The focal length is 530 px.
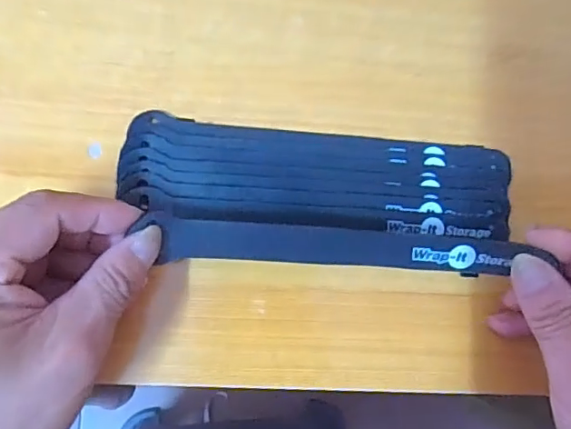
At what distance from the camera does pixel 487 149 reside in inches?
11.27

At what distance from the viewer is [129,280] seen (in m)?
0.222

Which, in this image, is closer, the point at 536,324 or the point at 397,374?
the point at 536,324

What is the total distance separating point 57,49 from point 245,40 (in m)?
0.096

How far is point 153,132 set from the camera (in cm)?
26.7

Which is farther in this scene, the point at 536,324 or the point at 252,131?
the point at 252,131

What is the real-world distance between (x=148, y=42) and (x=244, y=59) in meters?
0.051

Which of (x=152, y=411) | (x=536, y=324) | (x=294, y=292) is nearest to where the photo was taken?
(x=536, y=324)

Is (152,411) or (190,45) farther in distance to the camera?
(152,411)

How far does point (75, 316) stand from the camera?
20.3 centimetres

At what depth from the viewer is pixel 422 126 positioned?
285mm

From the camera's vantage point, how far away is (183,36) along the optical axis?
280 mm

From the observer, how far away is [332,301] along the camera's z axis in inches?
10.85

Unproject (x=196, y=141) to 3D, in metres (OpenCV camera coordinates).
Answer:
(-0.045, -0.037, 0.271)

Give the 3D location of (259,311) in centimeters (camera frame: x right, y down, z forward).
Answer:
(-1.3, 4.9, 26.9)

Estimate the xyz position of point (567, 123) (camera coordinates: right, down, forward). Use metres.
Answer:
(0.281, -0.091, 0.520)

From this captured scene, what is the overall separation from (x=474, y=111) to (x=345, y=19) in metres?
0.087

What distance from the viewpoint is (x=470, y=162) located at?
282mm

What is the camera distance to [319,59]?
0.926 feet

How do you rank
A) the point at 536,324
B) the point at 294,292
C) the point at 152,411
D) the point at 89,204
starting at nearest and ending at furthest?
the point at 89,204 → the point at 536,324 → the point at 294,292 → the point at 152,411

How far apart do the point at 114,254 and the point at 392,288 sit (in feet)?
0.466

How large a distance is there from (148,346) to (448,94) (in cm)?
20.5

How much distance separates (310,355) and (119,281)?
0.107 m
